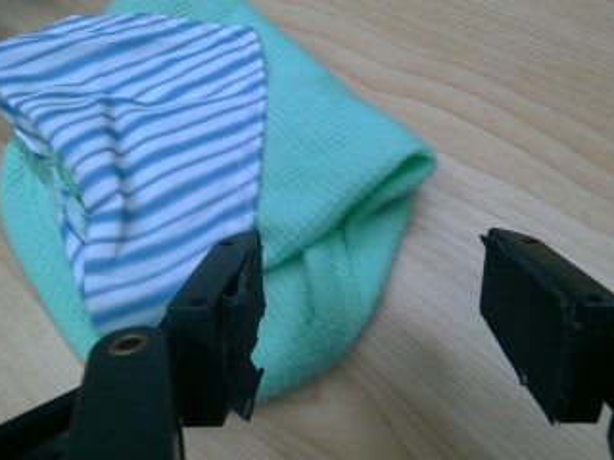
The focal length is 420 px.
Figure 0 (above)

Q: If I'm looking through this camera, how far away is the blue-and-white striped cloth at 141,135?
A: 15.2 cm
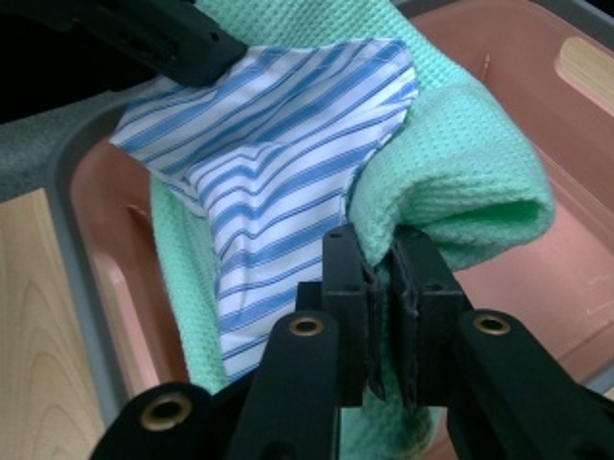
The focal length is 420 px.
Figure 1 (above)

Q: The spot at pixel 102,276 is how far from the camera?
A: 16.2 cm
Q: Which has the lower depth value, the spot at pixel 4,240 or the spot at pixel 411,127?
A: The spot at pixel 411,127
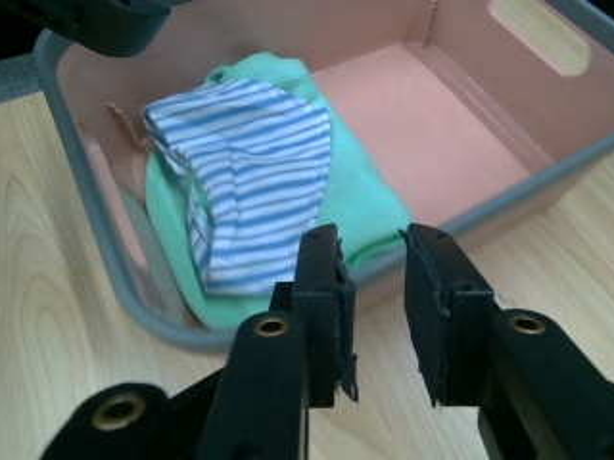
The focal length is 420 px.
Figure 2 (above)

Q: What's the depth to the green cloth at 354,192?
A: 23.2 cm
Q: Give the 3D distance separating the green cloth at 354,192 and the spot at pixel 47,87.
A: 15.2 cm
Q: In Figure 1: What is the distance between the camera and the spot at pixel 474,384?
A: 6.1 cm
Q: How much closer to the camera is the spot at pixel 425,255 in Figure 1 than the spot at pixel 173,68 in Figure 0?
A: 8.3 cm
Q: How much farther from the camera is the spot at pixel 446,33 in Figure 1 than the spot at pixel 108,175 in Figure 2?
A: 4.3 cm
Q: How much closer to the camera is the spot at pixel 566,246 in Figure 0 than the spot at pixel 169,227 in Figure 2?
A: 11.0 cm
